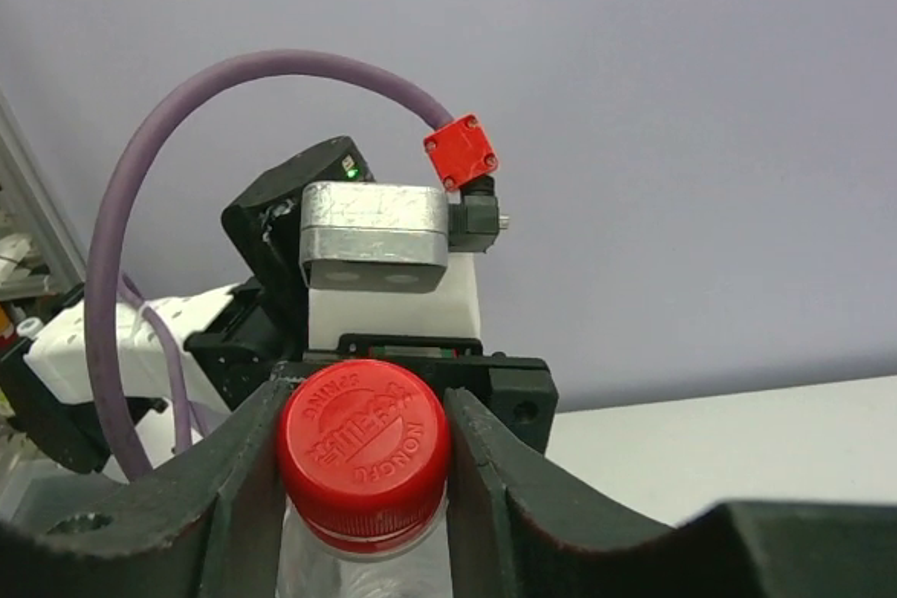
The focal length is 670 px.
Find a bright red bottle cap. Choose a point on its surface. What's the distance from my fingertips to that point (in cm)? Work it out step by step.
Where the fingertips would meet: pixel (365, 400), depth ≈ 14.9 cm
Bright red bottle cap: pixel (362, 441), depth ≈ 11.8 cm
Forward = object depth − fingertip depth = 11.8 − 14.9 = -3.1 cm
Right of the fingertips ≈ 0.0 cm
Down from the fingertips ≈ 0.4 cm
Total distance = √(forward² + right² + down²) = √((-3.1)² + 0.0² + 0.4²) = 3.1 cm
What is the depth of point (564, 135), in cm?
60.3
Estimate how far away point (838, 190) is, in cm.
63.4
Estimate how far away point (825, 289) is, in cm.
70.8
